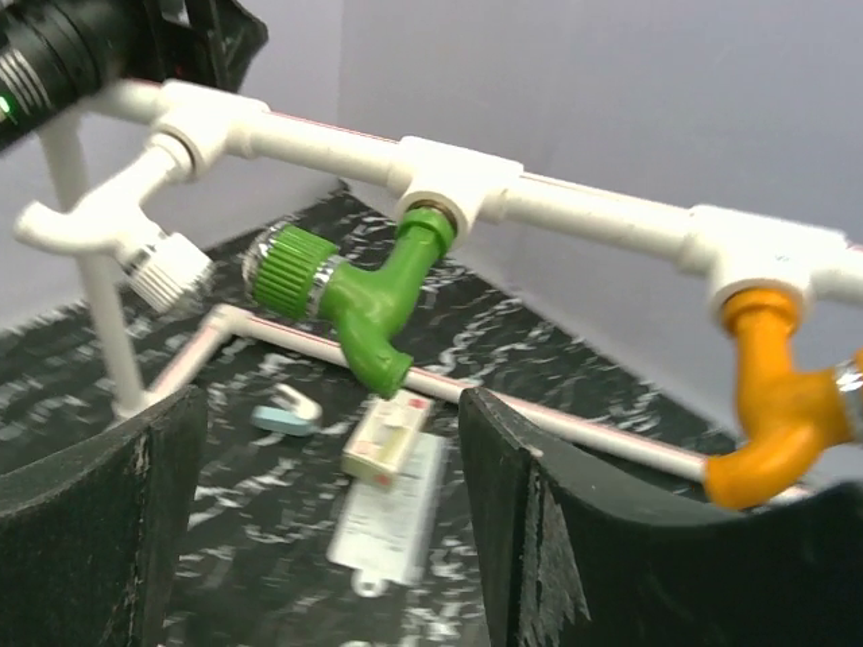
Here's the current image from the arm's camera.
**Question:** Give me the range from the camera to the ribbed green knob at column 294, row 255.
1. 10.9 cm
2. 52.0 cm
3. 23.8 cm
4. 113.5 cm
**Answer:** 3.

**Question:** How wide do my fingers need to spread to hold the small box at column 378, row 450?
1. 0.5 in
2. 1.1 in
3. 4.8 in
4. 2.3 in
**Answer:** 4.

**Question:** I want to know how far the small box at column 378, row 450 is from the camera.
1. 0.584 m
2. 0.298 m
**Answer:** 1.

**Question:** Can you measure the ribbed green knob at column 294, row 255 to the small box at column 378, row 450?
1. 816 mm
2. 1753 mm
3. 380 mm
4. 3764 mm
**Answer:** 3.

